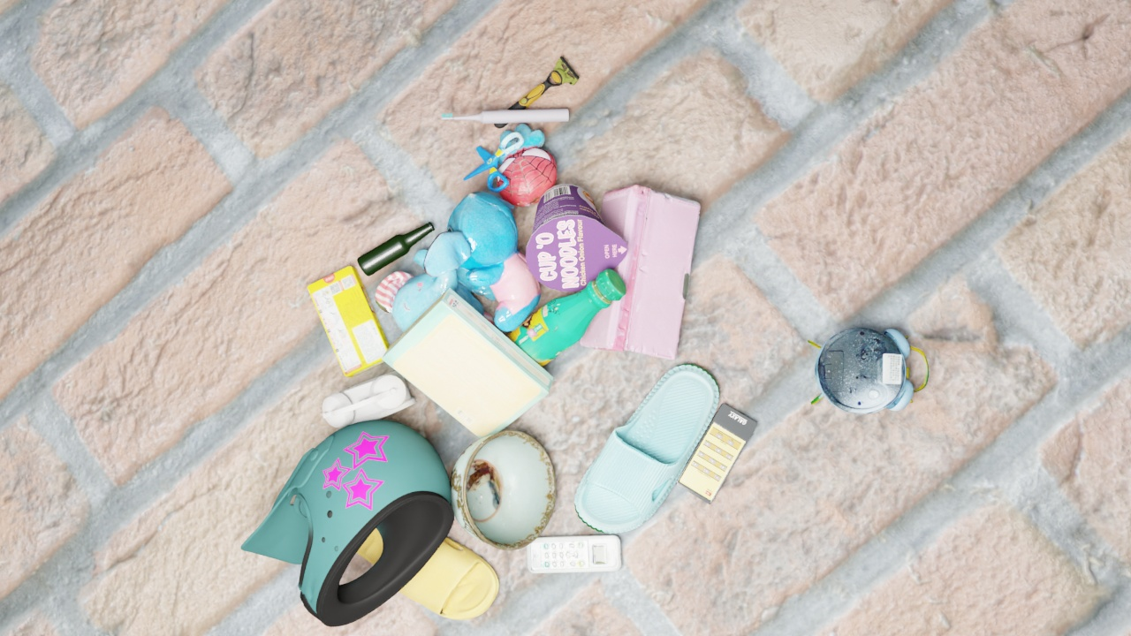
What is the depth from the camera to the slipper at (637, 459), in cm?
112.9
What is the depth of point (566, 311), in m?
1.082
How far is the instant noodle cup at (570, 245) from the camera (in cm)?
112.8
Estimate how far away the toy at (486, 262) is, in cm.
110.5
